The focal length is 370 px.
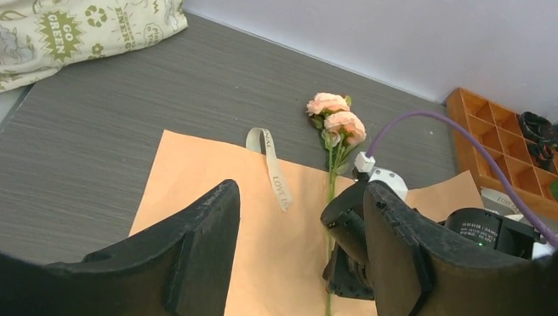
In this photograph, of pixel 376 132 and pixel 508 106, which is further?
pixel 508 106

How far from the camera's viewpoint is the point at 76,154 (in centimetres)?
49.2

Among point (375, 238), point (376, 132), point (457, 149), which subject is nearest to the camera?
point (375, 238)

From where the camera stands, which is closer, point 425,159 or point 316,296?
point 316,296

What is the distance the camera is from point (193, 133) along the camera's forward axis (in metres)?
0.57

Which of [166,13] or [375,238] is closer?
[375,238]

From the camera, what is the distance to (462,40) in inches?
29.17

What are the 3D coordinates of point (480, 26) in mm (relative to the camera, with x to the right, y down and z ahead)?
(412, -268, 711)

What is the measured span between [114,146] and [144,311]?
49.4 cm

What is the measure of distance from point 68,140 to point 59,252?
0.488 ft

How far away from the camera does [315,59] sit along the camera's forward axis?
780 mm

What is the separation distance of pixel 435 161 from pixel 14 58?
2.390ft

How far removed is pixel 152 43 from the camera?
2.051 ft

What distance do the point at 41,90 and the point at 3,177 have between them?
0.447 ft

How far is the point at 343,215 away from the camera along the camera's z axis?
12.32 inches

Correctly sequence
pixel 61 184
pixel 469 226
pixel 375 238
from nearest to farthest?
pixel 375 238, pixel 469 226, pixel 61 184

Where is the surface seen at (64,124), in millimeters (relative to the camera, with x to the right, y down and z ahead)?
(-284, -45, 507)

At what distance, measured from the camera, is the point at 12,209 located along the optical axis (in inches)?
17.06

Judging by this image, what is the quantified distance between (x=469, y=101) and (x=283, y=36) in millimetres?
477

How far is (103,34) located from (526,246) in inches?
22.98

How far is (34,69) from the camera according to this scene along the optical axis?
1.680 ft

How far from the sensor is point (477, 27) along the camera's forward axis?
0.71 m

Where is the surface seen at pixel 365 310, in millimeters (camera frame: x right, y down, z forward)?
(121, 211, 506)
